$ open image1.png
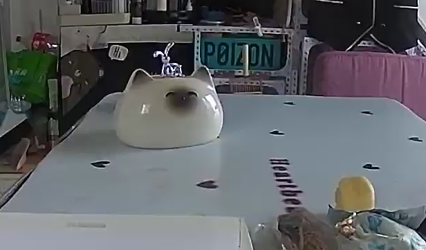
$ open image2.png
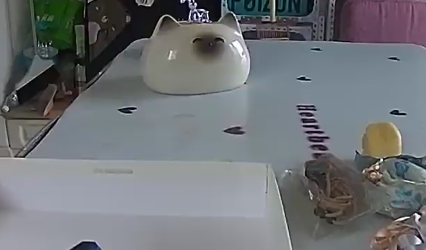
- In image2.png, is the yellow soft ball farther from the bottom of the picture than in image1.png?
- yes
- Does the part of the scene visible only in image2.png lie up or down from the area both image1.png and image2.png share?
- down
